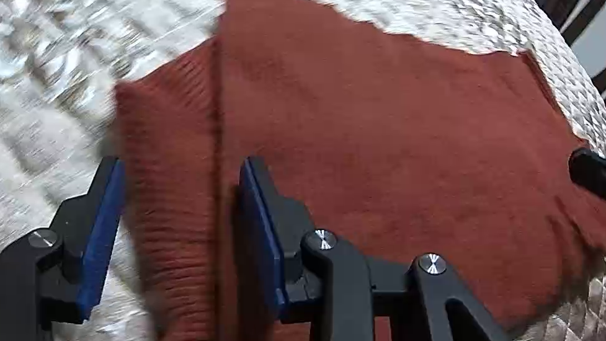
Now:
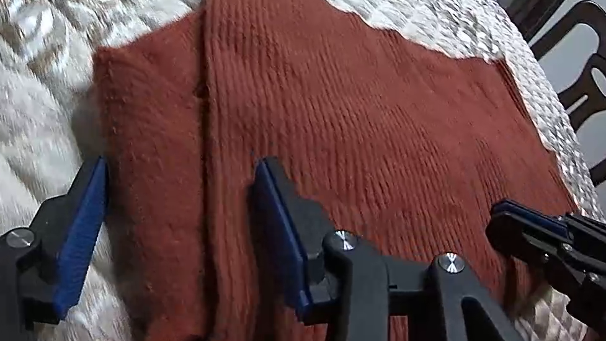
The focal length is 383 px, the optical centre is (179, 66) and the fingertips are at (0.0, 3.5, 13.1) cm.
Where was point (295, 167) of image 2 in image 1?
[306, 182]
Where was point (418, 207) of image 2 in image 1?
[434, 211]
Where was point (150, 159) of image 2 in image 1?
[166, 181]
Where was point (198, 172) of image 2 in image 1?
[211, 191]
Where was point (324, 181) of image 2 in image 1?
[334, 194]
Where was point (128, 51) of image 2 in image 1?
[146, 82]
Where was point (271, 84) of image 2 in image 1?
[282, 102]
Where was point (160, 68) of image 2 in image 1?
[176, 96]
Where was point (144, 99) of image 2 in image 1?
[162, 126]
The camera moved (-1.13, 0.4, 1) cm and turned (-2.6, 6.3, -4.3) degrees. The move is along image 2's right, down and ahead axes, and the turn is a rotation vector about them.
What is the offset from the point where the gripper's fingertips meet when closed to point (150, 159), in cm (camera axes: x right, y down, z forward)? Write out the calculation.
Match in image 1: (166, 181)
Lens distortion: small
With the camera's turn undone = (166, 181) rotated by (2.6, -6.3, 4.3) degrees = (116, 161)
Disparity in x = 116 - 150 = -34 px
Pixels from centre = 116 - 179 = -63 px
Depth = (focal length · move right - pixels from centre · move ahead) / disparity = (383 · (-1.13) - (-63) · 1) / (-34) = (-432.79 - (-63)) / (-34) = -369.79 / (-34) = 10.9 cm
Right of the camera = (x - centre x) · depth / focal length = (150 - 179) · 10.9 / 383 = -0.8 cm
Down from the camera = (y - centre y) · depth / focal length = (159 - 66) · 10.9 / 383 = 2.6 cm
From the fingertips = (right, down, depth) - fingertips = (-0.8, 2.6, 10.9) - (0.0, 3.5, 13.1) = (-0.8, -0.9, -2.2) cm
Between the fingers? maybe
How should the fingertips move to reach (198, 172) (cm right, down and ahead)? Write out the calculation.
Match in image 1: (211, 191)
Lens distortion: small
With the camera's turn undone = (211, 191) rotated by (2.6, -6.3, 4.3) degrees = (160, 172)
Disparity in x = 160 - 198 = -38 px
Pixels from centre = 160 - 179 = -19 px
Depth = (focal length · move right - pixels from centre · move ahead) / disparity = (383 · (-1.13) - (-19) · 1) / (-38) = (-432.79 - (-19)) / (-38) = -413.79 / (-38) = 10.9 cm
Right of the camera = (x - centre x) · depth / focal length = (198 - 179) · 10.9 / 383 = 0.5 cm
Down from the camera = (y - centre y) · depth / focal length = (172 - 66) · 10.9 / 383 = 3.0 cm
From the fingertips = (right, down, depth) - fingertips = (0.5, 3.0, 10.9) - (0.0, 3.5, 13.1) = (0.5, -0.5, -2.2) cm
Between the fingers? yes
